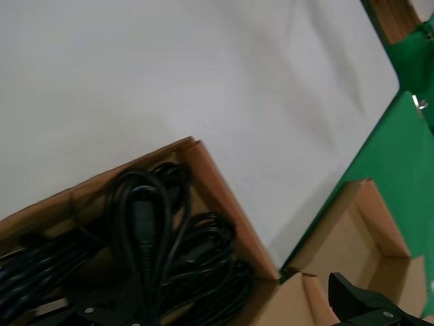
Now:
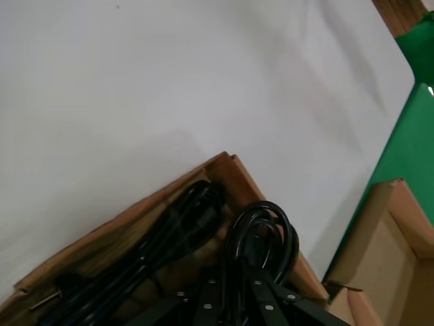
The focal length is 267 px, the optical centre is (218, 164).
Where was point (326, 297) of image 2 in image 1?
[278, 278]
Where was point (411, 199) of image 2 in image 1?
[377, 198]
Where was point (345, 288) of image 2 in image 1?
[300, 273]
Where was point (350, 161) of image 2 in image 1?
[323, 158]
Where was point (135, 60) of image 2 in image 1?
[115, 47]
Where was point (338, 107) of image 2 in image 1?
[315, 107]
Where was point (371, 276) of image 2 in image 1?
[333, 267]
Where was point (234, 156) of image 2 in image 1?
[199, 142]
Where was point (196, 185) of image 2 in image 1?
[163, 166]
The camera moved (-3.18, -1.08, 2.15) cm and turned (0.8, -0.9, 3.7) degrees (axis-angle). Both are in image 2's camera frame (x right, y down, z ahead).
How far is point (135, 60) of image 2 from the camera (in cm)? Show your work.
In image 1: (115, 47)
Lens distortion: small
Corrected for the turn = (115, 47) rotated by (-0.8, 0.9, -3.7) degrees = (113, 59)
Disparity in x = 113 - 135 = -22 px
Pixels from centre = 113 - 218 = -105 px
Depth = (focal length × move right - pixels from centre × move ahead) / disparity = (267 × (-3.18) - (-105) × 2.15) / (-22) = (-849.06 - (-225.75)) / (-22) = -623.31 / (-22) = 28.3 cm
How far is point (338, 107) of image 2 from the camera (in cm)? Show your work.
In image 1: (315, 107)
Lens distortion: small
Corrected for the turn = (315, 107) rotated by (-0.8, 0.9, -3.7) degrees = (316, 104)
Disparity in x = 316 - 338 = -22 px
Pixels from centre = 316 - 218 = 98 px
Depth = (focal length × move right - pixels from centre × move ahead) / disparity = (267 × (-3.18) - 98 × 2.15) / (-22) = (-849.06 - 210.7) / (-22) = -1059.76 / (-22) = 48.2 cm
